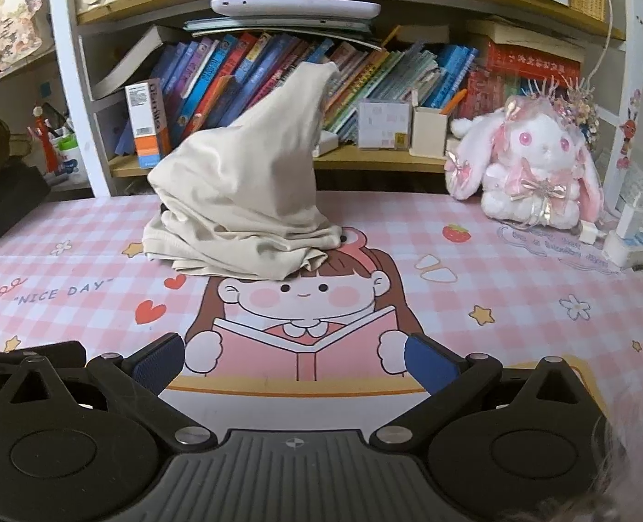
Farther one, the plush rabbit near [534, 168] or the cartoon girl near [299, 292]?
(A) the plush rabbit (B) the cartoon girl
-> A
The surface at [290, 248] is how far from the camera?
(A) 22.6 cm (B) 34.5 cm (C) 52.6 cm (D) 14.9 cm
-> B
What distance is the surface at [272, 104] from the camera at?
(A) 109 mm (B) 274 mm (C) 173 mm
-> B
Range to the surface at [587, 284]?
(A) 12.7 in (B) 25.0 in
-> A
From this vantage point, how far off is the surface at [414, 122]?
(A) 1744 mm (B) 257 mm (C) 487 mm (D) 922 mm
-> C
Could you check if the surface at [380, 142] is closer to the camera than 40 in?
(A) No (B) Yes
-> B
